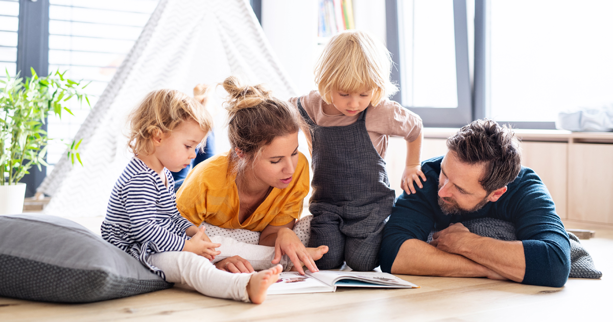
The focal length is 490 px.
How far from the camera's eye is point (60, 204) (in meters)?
2.46

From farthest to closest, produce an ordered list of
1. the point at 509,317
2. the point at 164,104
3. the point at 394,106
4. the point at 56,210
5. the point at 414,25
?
1. the point at 414,25
2. the point at 56,210
3. the point at 394,106
4. the point at 164,104
5. the point at 509,317

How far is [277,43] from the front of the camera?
10.7 feet

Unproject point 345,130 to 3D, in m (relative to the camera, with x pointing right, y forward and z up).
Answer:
(0.13, 1.62, 0.10)

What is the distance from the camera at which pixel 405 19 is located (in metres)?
3.37

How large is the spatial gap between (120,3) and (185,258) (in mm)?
2371

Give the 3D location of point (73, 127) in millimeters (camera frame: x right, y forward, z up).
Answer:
(-1419, 3010, 207)

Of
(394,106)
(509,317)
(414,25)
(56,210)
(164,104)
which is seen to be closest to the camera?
(509,317)

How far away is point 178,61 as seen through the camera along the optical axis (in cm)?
275

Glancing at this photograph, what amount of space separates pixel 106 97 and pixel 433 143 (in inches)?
72.8

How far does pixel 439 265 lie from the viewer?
1.39 m

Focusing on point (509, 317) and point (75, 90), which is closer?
point (509, 317)

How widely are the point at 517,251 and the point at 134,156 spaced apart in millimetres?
1046

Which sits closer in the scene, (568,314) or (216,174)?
(568,314)

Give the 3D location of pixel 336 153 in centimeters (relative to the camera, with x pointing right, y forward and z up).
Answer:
(10, 163, 3)

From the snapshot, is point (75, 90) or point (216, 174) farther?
point (75, 90)

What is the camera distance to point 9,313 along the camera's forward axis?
1.04 m

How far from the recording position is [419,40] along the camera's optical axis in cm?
332

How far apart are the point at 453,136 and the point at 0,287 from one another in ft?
3.99

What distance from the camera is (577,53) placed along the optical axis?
265 cm

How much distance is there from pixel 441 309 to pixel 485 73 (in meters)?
2.22

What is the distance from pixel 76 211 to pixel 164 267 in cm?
147

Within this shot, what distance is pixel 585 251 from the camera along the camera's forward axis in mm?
1541
